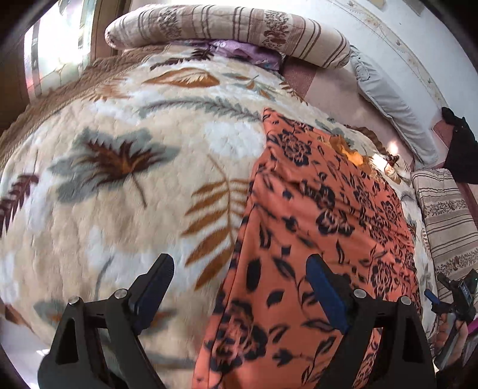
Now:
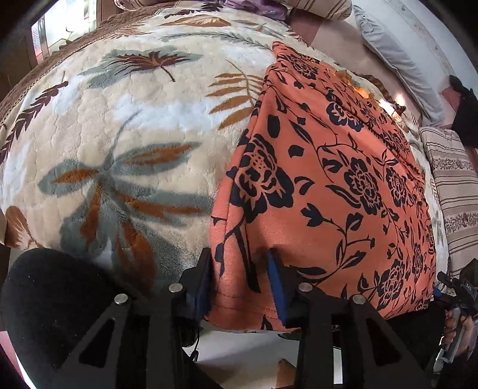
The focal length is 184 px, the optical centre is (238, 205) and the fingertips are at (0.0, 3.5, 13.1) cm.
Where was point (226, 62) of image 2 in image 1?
[207, 161]
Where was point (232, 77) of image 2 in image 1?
[212, 190]
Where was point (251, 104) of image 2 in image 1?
[230, 242]
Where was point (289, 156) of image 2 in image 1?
[266, 307]
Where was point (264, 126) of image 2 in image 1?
[243, 283]
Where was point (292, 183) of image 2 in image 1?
[266, 335]
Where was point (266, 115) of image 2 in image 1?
[246, 264]
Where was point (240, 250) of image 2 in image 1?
out of view
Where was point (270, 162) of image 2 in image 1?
[247, 326]
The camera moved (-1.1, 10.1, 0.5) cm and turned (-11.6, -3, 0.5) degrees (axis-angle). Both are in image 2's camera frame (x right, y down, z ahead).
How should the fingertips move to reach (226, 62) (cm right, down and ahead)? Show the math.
Match in image 1: (207, 161)
Lens distortion: too large to triangulate
Depth by eye: about 19.8 cm
Right of the camera: about -1.6 cm
Down from the camera: about -19.8 cm
Offset = (right, down, depth) - fingertips = (-1.6, -19.8, 19.8) - (0.0, 3.5, 13.1) = (-1.6, -23.3, 6.7) cm
Would the fingertips close on that exact spot? no
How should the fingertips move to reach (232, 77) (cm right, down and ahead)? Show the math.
Match in image 1: (212, 190)
Lens distortion: too large to triangulate
Depth by eye: about 18.4 cm
Right of the camera: about -0.7 cm
Down from the camera: about -15.7 cm
Offset = (right, down, depth) - fingertips = (-0.7, -15.7, 18.4) - (0.0, 3.5, 13.1) = (-0.7, -19.2, 5.3) cm
Would the fingertips close on that exact spot? no
